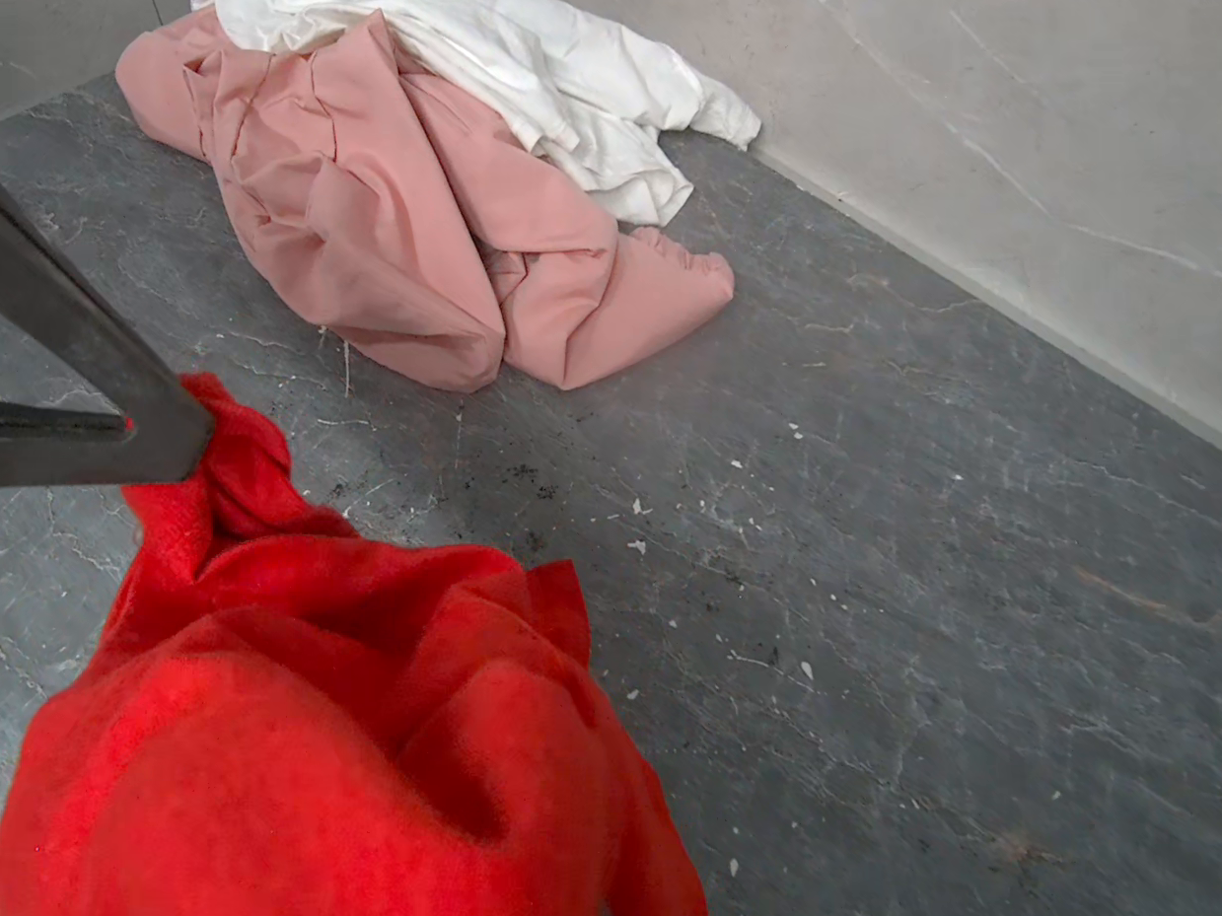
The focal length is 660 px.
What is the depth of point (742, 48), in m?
0.586
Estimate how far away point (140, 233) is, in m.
0.502
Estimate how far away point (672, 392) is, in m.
0.462
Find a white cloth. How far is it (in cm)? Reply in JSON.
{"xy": [584, 87], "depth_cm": 54.1}
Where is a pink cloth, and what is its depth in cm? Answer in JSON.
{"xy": [367, 166], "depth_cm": 45.5}
